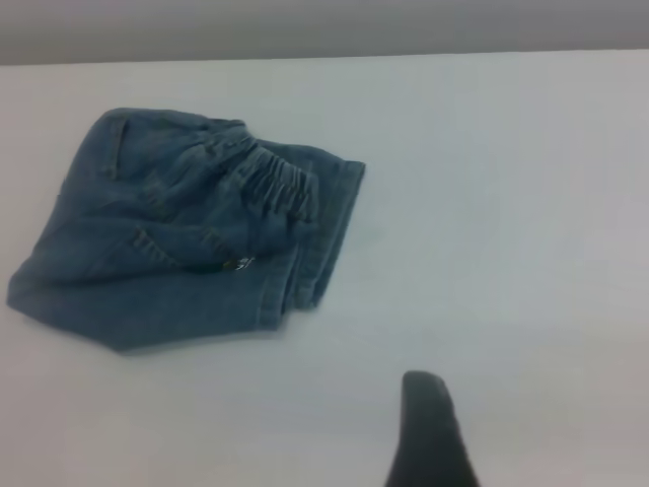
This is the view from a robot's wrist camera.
1. Before I do anything, I need to know how wide the pants at (184,233) is. Use mm. Just the number.
258
2. Give the 3D distance separating the waistband at (275,183) and the pants at (184,233). Use mm. Just the number.
88
3. Looking at this photo, what's the depth of the waistband at (275,183)? Use mm. Just the number.
527
